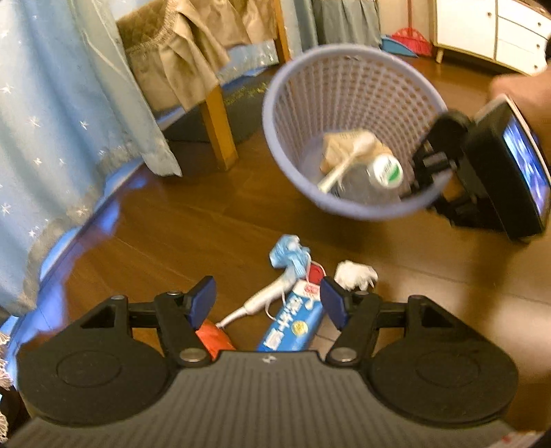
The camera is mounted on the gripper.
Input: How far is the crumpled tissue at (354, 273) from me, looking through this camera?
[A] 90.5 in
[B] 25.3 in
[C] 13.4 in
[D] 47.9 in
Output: C
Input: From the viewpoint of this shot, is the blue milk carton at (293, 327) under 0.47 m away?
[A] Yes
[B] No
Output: A
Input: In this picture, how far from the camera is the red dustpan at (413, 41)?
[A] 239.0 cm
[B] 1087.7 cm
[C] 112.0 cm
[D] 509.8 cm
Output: C
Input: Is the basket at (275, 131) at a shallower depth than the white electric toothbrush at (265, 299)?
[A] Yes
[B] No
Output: A
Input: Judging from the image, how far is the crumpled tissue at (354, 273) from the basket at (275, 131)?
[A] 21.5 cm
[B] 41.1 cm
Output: A
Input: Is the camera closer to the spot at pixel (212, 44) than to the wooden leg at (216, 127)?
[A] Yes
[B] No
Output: A
